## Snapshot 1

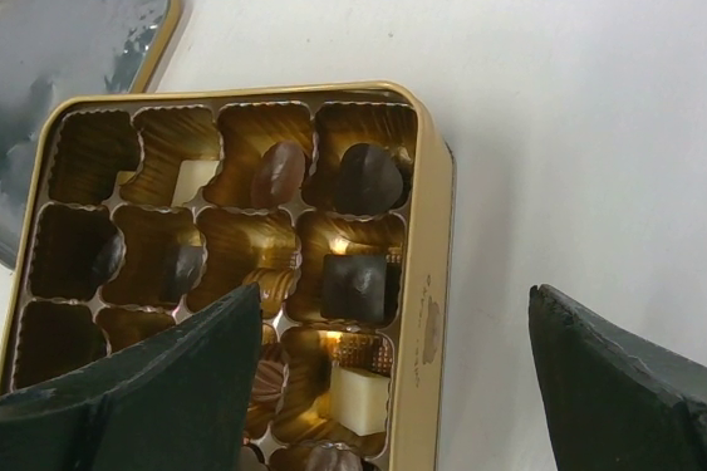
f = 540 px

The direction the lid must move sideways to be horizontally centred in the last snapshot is right.
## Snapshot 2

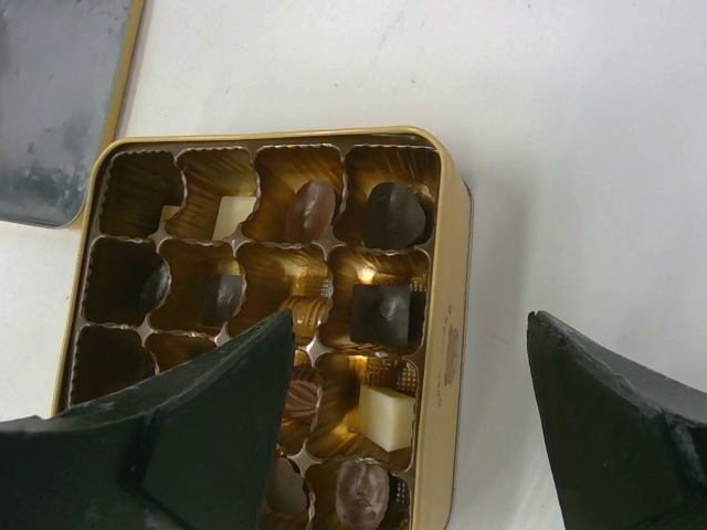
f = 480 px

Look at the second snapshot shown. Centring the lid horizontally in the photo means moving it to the right.
